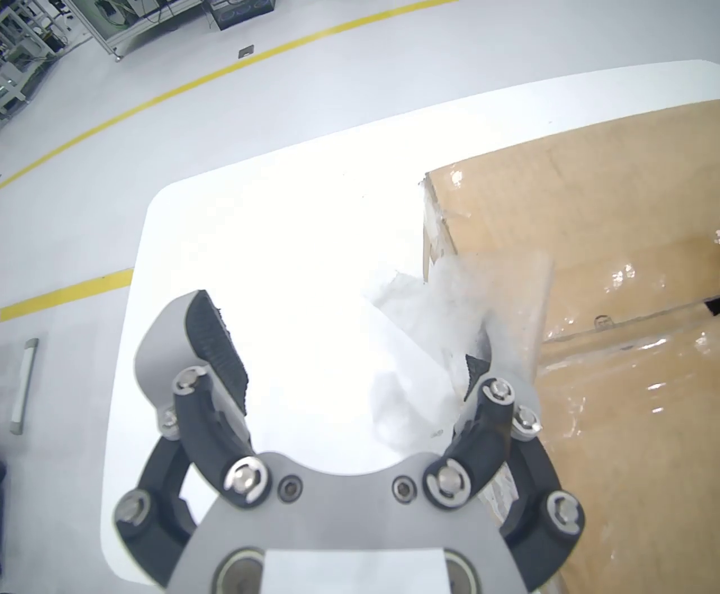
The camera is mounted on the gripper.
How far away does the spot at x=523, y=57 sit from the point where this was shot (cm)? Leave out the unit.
118

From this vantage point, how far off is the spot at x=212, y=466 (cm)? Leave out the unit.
6

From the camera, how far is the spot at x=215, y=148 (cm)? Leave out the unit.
143

